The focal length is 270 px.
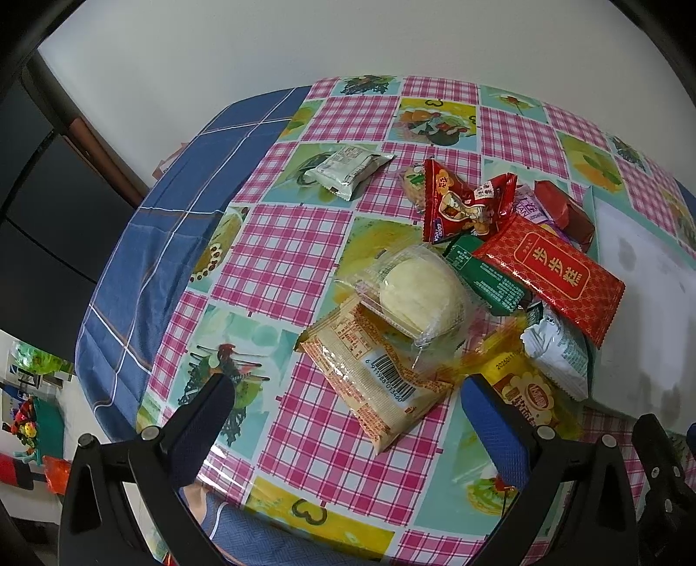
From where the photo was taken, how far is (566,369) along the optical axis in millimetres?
122

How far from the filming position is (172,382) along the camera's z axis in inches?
8.79

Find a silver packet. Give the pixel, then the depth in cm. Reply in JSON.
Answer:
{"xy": [343, 167], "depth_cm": 26.4}

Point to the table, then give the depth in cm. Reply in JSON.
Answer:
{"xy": [269, 261], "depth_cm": 25.7}

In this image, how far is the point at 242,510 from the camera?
0.155 m

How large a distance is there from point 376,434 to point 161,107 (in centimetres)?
100.9

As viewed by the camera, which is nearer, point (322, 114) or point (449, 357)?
point (449, 357)

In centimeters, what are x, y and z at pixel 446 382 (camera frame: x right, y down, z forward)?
(6.7, 5.6, 16.6)

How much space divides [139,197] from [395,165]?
1.438 m

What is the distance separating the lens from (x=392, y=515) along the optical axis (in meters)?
0.138

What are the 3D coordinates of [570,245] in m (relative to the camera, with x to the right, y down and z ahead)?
(0.168, -0.040, 0.146)

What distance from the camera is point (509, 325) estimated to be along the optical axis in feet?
0.537

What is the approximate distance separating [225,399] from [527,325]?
0.607 ft

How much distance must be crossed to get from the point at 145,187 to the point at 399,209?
141.8 centimetres

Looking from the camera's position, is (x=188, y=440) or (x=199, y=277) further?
(x=199, y=277)

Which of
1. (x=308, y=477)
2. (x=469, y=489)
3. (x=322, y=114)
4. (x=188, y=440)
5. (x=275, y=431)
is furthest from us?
(x=322, y=114)

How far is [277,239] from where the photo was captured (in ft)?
0.875

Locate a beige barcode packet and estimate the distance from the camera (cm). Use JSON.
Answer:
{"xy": [374, 374], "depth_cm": 15.9}

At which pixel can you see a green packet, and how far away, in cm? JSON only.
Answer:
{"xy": [484, 274], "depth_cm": 17.9}

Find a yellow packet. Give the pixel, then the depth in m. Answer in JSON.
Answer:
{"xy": [528, 394], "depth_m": 0.126}

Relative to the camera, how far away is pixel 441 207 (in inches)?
7.70

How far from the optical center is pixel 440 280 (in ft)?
0.533
